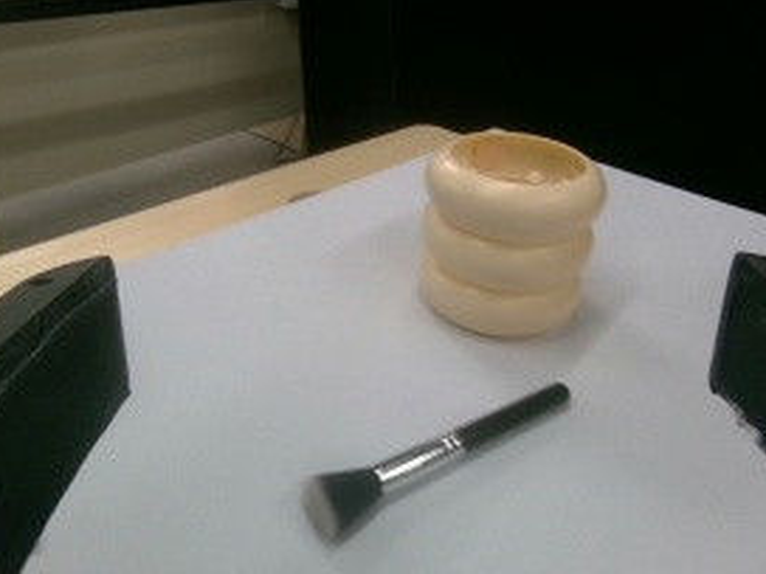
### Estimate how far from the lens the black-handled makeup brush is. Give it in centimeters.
Around 24.8 cm.

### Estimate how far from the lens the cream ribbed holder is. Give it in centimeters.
Around 31.9 cm.

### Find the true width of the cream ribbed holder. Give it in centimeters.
Around 9.4 cm across.

